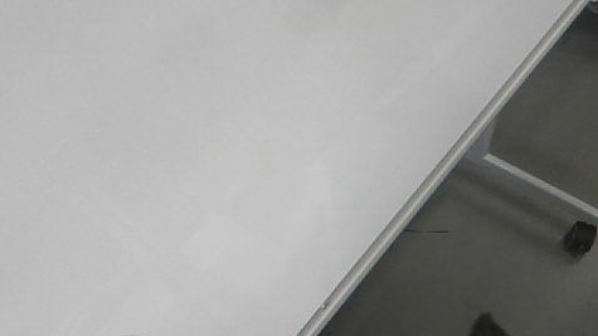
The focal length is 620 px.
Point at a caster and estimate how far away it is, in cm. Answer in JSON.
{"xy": [578, 242], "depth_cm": 126.8}
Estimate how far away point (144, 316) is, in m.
0.421
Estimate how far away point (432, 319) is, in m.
1.243
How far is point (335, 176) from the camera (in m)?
0.505
